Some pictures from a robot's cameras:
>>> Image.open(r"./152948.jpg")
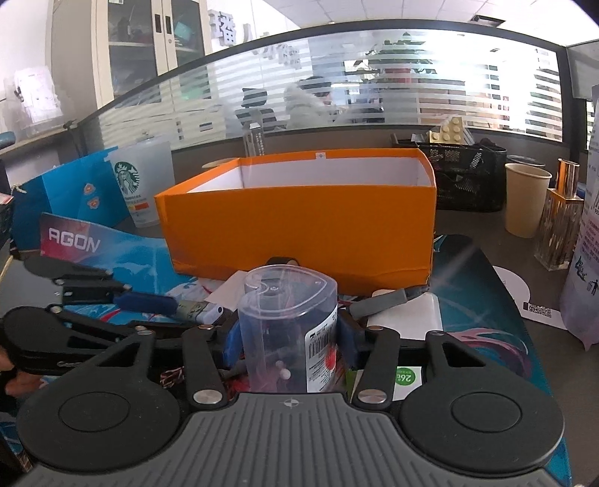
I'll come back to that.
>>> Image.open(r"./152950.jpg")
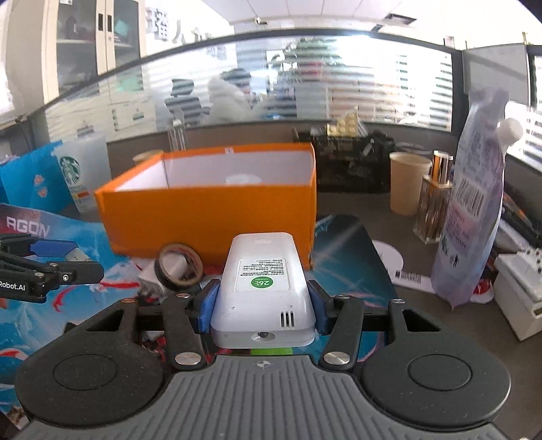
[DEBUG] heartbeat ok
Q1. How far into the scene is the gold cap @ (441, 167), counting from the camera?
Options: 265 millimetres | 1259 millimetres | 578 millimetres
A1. 265 millimetres

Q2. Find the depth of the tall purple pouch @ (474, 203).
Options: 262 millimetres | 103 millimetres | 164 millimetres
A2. 164 millimetres

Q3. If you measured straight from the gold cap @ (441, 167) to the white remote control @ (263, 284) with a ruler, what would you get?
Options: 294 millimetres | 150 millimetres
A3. 294 millimetres

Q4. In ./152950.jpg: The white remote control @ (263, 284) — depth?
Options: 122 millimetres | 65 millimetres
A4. 122 millimetres

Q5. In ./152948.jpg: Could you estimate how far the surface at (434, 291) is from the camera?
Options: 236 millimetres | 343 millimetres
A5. 236 millimetres

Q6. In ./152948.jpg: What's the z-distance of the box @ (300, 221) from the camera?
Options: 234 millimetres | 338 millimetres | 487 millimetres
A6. 234 millimetres

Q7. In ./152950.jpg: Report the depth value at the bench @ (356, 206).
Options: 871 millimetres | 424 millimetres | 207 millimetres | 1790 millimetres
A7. 424 millimetres

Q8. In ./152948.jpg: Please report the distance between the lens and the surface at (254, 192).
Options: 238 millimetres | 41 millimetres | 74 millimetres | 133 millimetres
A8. 238 millimetres

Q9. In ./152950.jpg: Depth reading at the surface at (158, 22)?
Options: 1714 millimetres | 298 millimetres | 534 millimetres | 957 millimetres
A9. 1714 millimetres

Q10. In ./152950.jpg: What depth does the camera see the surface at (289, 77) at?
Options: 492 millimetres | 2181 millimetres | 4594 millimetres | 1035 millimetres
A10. 492 millimetres

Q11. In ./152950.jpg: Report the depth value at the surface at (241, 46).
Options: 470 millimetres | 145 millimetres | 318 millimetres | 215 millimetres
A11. 470 millimetres

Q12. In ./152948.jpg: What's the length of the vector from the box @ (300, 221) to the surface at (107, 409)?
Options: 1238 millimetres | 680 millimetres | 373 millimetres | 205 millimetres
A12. 205 millimetres

